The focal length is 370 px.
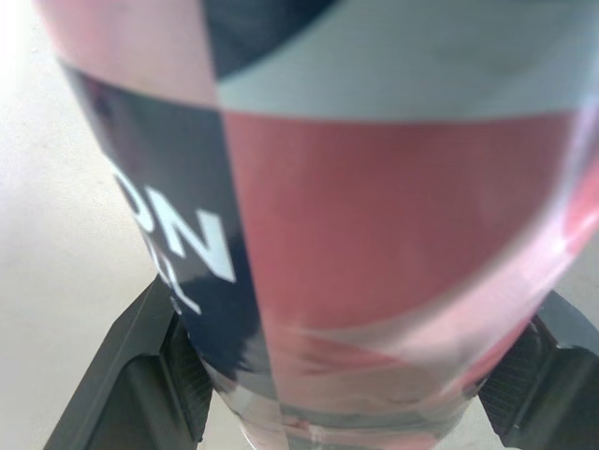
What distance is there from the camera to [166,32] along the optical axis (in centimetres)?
4.1

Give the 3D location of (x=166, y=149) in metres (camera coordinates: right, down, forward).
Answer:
(-0.018, -0.010, 0.049)

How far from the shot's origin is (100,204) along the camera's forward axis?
12.4 centimetres

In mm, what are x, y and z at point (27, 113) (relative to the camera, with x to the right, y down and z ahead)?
(-98, -39, 131)

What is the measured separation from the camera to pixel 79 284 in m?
0.118

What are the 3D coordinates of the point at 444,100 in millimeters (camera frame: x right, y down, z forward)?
(16, -14, 42)

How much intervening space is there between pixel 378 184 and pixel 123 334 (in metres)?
0.050

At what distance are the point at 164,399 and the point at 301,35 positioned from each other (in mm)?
61

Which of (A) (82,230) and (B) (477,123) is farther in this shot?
(A) (82,230)

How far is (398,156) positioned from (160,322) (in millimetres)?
48

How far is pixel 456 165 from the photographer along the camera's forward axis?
1.79 inches

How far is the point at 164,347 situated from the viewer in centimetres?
6.1

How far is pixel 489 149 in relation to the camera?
0.148 feet

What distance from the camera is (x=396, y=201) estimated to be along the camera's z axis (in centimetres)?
4.7

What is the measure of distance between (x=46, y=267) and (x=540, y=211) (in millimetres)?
136

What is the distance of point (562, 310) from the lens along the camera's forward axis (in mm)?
64

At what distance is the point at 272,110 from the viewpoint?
4.3 centimetres

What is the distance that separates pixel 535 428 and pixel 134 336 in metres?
0.071

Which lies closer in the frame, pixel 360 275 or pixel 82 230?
pixel 360 275

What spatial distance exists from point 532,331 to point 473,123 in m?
0.041

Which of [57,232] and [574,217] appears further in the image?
[57,232]
